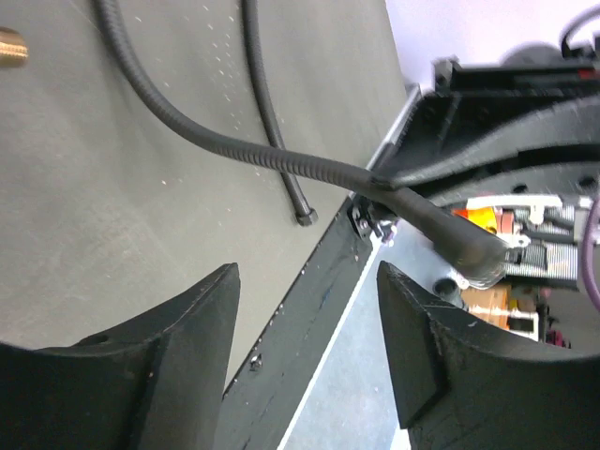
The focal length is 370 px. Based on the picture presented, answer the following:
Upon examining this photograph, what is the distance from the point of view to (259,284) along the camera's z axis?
1.275 feet

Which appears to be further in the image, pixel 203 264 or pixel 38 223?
pixel 203 264

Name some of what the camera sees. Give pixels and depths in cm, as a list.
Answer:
- hose (187, 131): 23.9 cm

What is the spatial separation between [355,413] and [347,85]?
0.498 m

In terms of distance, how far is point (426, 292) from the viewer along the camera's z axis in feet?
0.340

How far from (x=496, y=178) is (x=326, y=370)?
0.384 meters

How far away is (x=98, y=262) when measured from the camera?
0.252 meters

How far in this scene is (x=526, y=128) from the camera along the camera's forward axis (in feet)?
0.590

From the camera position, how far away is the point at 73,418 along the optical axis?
0.058 meters

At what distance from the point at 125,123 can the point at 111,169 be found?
3.6 cm

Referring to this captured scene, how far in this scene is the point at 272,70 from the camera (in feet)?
1.299

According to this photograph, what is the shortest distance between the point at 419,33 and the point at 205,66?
540 millimetres

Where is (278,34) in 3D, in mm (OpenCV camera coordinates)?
(-29, -212, 403)

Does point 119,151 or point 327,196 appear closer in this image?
point 119,151

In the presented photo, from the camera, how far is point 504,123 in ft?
0.656

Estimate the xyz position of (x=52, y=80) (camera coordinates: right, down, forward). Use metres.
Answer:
(-0.157, -0.091, 0.226)

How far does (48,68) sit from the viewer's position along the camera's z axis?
0.735 ft

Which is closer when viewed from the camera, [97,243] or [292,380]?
[97,243]
